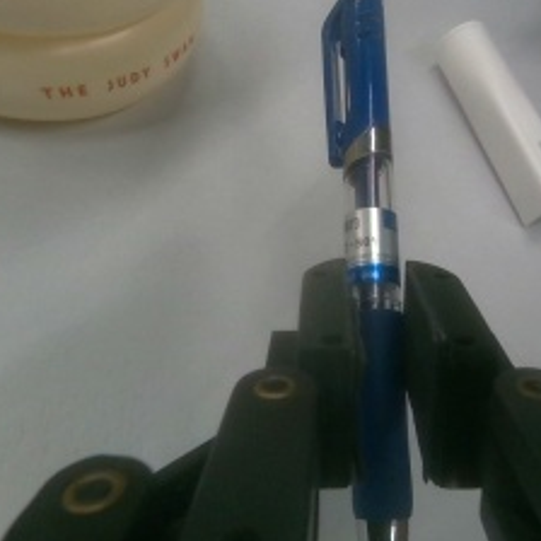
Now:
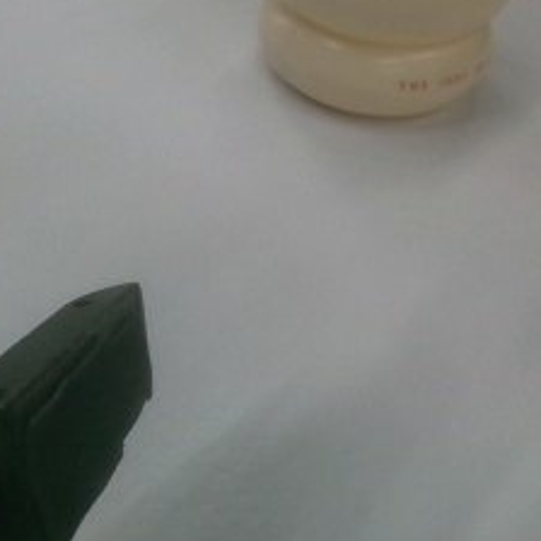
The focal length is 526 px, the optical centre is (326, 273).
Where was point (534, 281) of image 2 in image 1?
[212, 361]
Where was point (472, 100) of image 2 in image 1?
[185, 83]
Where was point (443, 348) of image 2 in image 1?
hidden
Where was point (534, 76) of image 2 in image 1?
[276, 44]
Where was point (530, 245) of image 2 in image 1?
[216, 307]
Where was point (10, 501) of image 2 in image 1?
out of view
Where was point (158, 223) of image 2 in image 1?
out of view
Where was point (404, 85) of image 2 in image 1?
[52, 91]
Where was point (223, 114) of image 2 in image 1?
out of view
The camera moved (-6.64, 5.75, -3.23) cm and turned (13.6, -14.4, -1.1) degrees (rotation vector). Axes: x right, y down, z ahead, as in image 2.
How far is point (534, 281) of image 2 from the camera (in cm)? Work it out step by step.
Match in image 1: (212, 361)
Lens distortion: small
Without the rotation = (212, 361) rotated by (-13.6, 14.4, 1.1) degrees = (340, 493)
Shift in y = 493 - 281 = 212 px
Pixels from centre = 493 - 273 = 220 px
Depth = (focal length * move down - pixels from centre * move ahead) / shift = (526 * 5.75 - 220 * (-3.23)) / 212 = (3024.5 - (-710.6)) / 212 = 3735.1 / 212 = 17.6 cm
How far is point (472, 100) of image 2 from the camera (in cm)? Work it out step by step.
Match in image 1: (185, 83)
Lens distortion: small
Without the rotation = (185, 83) rotated by (-13.6, 14.4, 1.1) degrees = (327, 218)
Shift in x = 327 - 472 = -145 px
Pixels from centre = 327 - 326 = 1 px
Depth = (focal length * move right - pixels from centre * move ahead) / shift = (526 * (-6.64) - 1 * (-3.23)) / (-145) = (-3492.64 - (-3.23)) / (-145) = -3489.41 / (-145) = 24.1 cm
